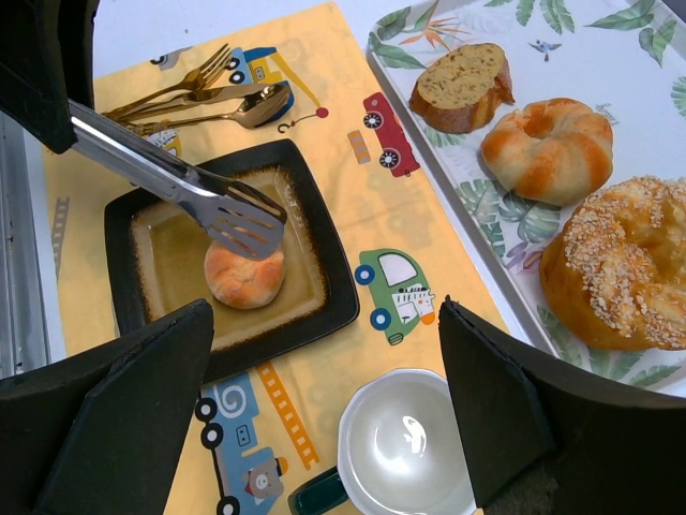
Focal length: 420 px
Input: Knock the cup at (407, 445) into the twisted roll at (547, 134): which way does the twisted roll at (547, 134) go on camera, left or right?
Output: right
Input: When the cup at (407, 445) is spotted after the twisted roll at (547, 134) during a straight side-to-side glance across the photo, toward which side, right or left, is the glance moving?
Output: left
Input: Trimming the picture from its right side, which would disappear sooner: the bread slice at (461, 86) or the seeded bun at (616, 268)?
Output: the seeded bun
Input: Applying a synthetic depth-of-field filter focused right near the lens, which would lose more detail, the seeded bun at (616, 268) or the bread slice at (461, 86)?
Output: the bread slice
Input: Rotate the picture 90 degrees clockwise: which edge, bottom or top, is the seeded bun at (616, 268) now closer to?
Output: bottom
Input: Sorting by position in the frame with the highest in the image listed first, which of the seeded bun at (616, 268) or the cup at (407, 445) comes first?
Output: the seeded bun
